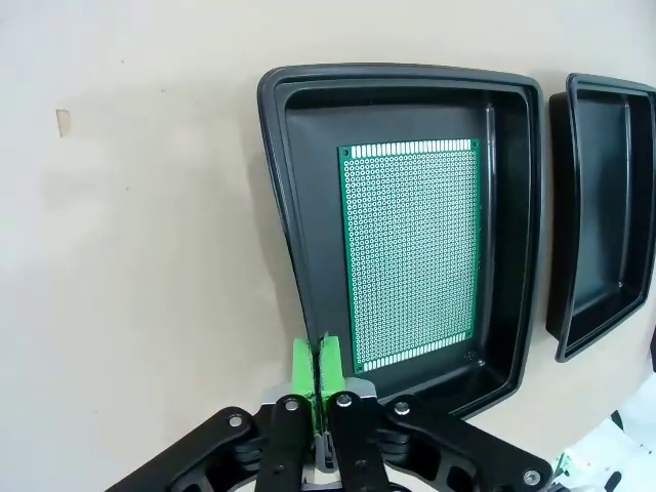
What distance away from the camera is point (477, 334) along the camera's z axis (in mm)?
208

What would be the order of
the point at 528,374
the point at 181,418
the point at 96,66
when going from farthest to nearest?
the point at 528,374, the point at 181,418, the point at 96,66

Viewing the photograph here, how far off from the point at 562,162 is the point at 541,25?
0.296 feet

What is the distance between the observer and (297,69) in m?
0.11

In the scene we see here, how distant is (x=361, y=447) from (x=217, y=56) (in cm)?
14.9

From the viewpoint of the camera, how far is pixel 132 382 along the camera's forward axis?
0.16m

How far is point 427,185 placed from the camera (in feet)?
0.56

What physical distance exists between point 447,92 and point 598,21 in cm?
18.9

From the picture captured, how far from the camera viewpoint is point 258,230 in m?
0.16

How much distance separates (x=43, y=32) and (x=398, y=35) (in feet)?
0.54

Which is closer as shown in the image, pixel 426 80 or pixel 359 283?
pixel 426 80

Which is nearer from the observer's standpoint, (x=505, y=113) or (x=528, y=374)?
(x=505, y=113)

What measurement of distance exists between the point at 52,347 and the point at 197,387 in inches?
3.07

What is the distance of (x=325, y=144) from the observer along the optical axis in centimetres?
15.1

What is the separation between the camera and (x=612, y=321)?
0.23 m

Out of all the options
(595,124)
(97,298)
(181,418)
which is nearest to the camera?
(97,298)

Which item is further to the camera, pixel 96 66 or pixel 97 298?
pixel 97 298

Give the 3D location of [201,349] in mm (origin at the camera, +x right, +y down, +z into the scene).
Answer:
(-60, 47, 167)

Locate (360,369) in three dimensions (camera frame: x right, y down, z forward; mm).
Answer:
(17, 62, 188)

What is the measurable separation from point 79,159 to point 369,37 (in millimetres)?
139

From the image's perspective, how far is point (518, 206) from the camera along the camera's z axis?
176mm

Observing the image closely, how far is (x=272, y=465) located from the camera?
77 mm

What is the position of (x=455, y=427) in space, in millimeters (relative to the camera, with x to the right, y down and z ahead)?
(35, 48, 89)
